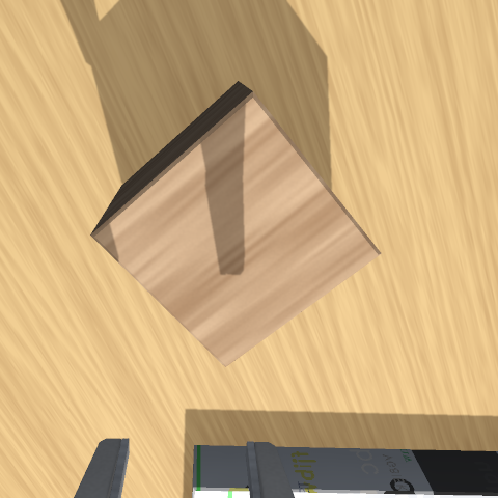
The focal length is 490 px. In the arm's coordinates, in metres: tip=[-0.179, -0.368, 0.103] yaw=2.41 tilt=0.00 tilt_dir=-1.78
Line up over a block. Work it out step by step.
Block: at (232, 227)
Going straight down, the gripper lands at: (194, 280)
Offset right in the image ≈ 0.009 m
Offset up in the image ≈ 0.038 m
Image right, in the arm's axes = (cos(yaw), sin(yaw)) = (cos(2.41), sin(2.41)) = (-0.744, 0.668)
Image up, in the arm's axes = (-sin(yaw), cos(yaw)) = (-0.668, -0.744)
Move = offset right × image right + offset up × image up = 0.009 × (-0.744, 0.668) + 0.038 × (-0.668, -0.744) = (-0.032, -0.022) m
Goal = tip + move = (-0.179, -0.368) + (-0.032, -0.022) = (-0.211, -0.390) m
Distance to move = √((-0.032)² + (-0.022)²) = 0.039 m
Lined up before moving (within 0.02 m)? 0.039 ≥ 0.02, so no
